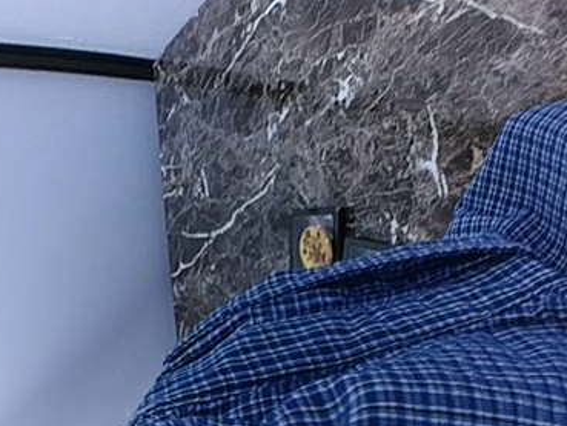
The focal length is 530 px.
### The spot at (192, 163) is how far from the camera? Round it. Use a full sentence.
The distance from the camera to the spot at (192, 163) is 69 centimeters.

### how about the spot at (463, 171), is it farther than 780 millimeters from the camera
No.

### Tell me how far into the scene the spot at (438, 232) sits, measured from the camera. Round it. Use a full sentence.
From the viewpoint of this photo, the spot at (438, 232) is 37 centimeters away.

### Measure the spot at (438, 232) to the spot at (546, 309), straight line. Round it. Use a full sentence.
In the real scene, the spot at (438, 232) and the spot at (546, 309) are separated by 19 centimeters, point to point.

